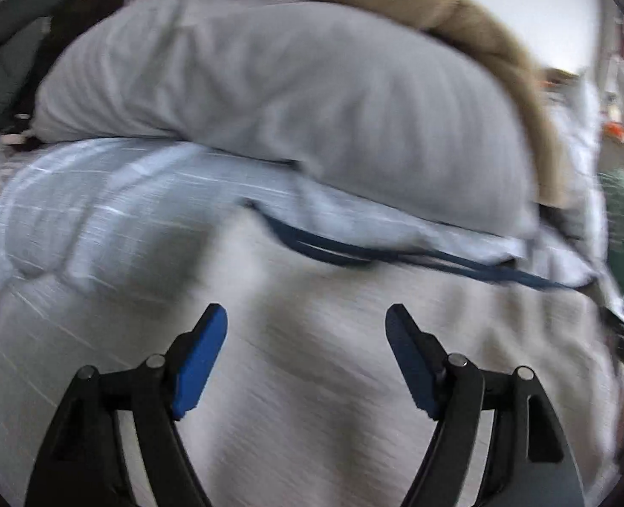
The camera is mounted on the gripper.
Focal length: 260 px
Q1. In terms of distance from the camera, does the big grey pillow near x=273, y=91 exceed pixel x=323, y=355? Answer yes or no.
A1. Yes.

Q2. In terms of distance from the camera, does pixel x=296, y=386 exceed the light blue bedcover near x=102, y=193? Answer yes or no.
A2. No.

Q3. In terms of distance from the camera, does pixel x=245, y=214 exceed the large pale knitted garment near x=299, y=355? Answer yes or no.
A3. Yes.

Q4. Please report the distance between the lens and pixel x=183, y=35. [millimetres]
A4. Its depth is about 146 millimetres.

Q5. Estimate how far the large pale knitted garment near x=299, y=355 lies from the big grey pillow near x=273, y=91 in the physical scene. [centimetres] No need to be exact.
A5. About 19 centimetres.

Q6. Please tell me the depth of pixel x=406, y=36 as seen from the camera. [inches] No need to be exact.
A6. It's 6 inches away.

